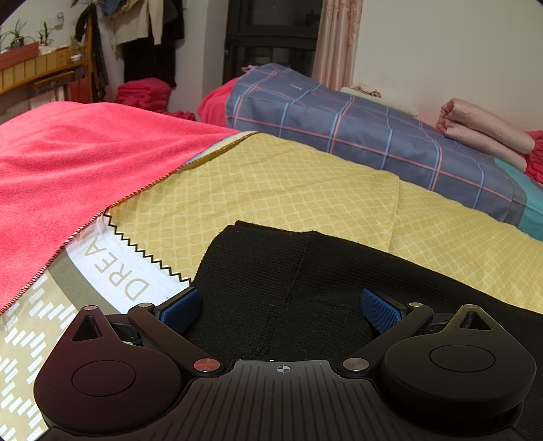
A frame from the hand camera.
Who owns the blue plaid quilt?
I can't tell from the photo who owns the blue plaid quilt.
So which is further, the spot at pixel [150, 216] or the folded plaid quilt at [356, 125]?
The folded plaid quilt at [356, 125].
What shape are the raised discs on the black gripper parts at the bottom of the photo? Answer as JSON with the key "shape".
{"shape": "round"}
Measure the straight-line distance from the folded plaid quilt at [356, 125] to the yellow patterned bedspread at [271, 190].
579 mm.
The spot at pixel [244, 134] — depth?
342 mm.
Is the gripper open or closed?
The gripper is open, with a gap between its two fingers.
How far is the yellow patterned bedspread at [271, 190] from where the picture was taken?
251 mm.
